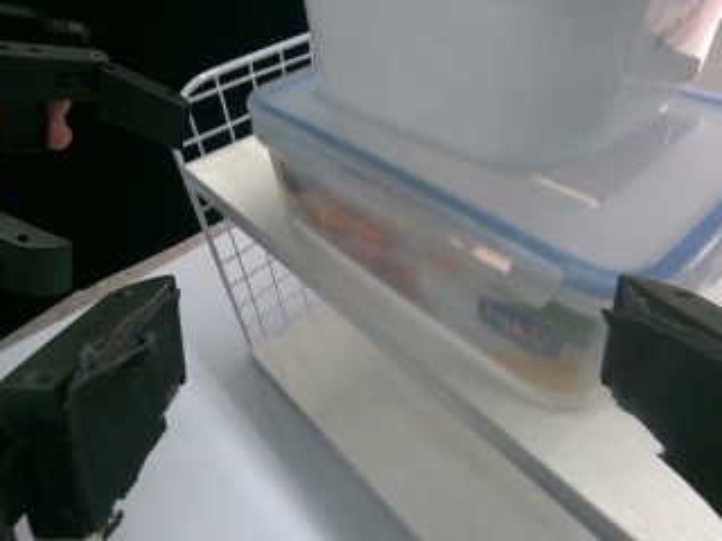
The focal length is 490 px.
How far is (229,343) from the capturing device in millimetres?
472

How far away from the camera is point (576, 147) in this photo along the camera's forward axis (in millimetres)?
170

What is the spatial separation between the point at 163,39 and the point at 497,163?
1107 millimetres

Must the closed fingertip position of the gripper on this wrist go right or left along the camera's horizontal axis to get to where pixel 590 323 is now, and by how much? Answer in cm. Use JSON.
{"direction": "right", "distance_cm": 5.9}

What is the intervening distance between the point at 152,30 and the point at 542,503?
1125 millimetres

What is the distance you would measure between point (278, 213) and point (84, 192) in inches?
43.29

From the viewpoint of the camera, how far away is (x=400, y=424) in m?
0.38

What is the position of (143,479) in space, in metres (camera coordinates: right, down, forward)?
(-0.171, 0.164, 0.379)

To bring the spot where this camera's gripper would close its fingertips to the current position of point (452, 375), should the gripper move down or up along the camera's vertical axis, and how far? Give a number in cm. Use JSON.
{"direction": "down", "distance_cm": 3.3}

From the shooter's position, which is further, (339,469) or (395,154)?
(339,469)

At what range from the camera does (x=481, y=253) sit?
15.5 centimetres

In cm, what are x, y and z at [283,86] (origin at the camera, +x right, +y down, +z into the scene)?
(-3.8, -9.0, 24.0)

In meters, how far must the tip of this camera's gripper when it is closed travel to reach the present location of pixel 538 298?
0.05

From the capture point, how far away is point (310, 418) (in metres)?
0.39

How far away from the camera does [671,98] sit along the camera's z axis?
0.617 ft

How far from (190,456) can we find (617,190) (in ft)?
1.19

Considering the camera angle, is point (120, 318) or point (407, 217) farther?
point (407, 217)

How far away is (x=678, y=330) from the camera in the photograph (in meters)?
0.08

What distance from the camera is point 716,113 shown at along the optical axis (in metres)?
0.18

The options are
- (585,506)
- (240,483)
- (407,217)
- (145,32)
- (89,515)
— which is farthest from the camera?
(145,32)

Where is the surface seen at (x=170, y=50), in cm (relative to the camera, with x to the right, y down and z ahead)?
(-42.5, -49.1, 107.9)

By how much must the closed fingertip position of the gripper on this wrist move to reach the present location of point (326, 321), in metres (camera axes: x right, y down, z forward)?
(-0.040, 0.041, 0.349)

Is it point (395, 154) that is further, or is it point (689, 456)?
point (395, 154)

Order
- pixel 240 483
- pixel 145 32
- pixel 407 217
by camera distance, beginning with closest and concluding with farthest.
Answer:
pixel 407 217 → pixel 240 483 → pixel 145 32

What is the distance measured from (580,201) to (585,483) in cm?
8.8

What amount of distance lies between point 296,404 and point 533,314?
0.29 meters

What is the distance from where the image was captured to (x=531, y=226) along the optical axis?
0.15m
